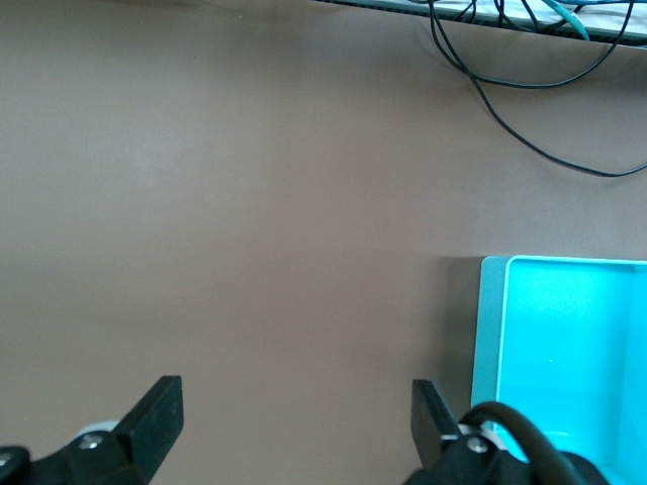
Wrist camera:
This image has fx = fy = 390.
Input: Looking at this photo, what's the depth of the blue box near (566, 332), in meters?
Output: Approximately 0.564 m
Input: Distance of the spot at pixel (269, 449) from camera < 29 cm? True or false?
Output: False
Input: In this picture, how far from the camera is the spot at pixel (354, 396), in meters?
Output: Approximately 0.572 m
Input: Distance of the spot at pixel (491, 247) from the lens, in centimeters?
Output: Approximately 56.0 cm
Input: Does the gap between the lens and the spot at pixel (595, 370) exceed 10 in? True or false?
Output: True
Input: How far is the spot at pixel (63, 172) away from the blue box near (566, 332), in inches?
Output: Approximately 30.1 in
